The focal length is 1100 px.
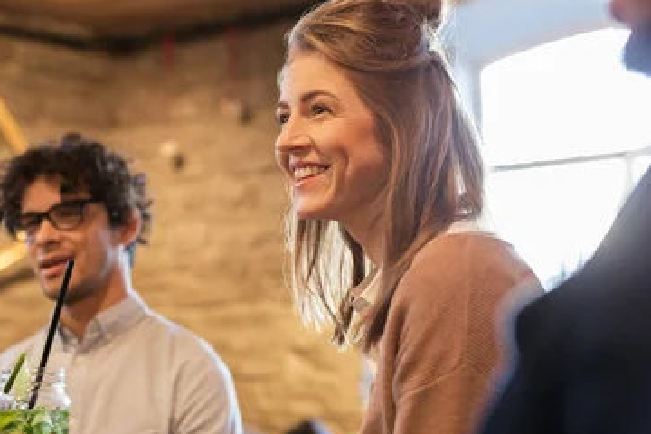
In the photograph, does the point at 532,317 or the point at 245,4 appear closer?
the point at 532,317

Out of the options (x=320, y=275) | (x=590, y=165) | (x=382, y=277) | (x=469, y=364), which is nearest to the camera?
(x=469, y=364)

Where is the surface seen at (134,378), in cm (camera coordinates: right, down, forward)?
(-43, 36, 245)

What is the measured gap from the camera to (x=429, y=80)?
6.12 ft

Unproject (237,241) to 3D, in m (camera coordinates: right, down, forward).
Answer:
(-0.43, 0.12, 5.32)

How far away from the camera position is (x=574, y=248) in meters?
4.56

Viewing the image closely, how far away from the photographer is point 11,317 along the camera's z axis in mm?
5225

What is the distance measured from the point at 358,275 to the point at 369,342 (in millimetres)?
403

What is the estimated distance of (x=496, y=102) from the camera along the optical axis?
5.20 m

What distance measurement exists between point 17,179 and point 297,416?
2505 mm

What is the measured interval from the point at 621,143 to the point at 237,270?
6.14 feet

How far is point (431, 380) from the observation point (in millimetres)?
1383

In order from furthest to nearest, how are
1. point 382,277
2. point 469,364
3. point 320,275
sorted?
point 320,275 → point 382,277 → point 469,364

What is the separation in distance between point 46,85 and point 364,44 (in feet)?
13.1

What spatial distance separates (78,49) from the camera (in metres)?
5.69

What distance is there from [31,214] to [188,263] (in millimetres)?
2739

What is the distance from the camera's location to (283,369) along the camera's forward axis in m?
5.06

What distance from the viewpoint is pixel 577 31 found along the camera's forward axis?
500cm

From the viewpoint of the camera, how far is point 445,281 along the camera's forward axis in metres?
1.47

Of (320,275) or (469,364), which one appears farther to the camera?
(320,275)

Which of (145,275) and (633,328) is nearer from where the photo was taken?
(633,328)

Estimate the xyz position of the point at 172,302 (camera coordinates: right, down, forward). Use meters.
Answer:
(-0.76, 0.43, 5.47)

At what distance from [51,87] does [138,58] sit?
49 cm
